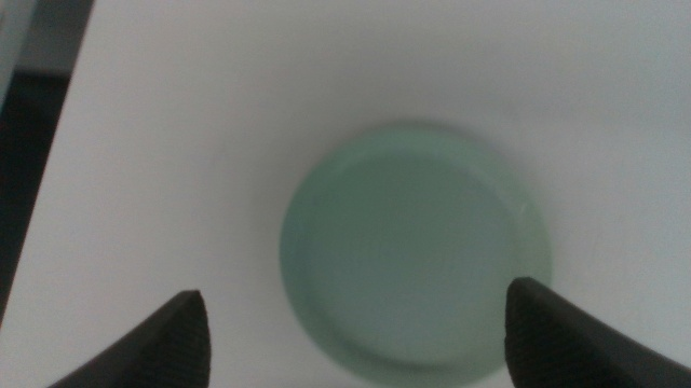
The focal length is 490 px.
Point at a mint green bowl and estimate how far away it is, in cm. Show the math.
Pixel: (416, 253)
Edge pixels: (346, 368), (477, 142)
Apparent size = √((477 − 346)² + (368 − 142)²) = 261 px
True size ≈ 19.6 cm
Depth = focal length × true size / apparent size = 490 × 19.6 / 261 = 36.8 cm
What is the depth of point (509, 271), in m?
0.35
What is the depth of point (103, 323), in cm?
32.8
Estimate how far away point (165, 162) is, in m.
0.36
